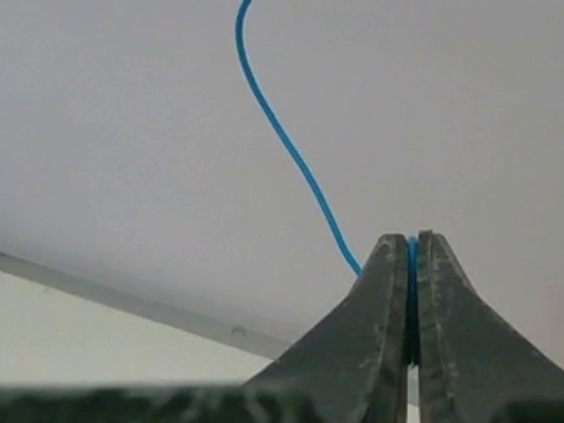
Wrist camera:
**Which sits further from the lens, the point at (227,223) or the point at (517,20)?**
Probably the point at (227,223).

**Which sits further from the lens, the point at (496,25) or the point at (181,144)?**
Probably the point at (181,144).

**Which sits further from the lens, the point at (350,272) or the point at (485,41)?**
Probably the point at (350,272).

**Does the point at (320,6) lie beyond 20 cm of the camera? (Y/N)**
Y.

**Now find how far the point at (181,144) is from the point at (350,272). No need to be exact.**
That's roughly 16 cm.

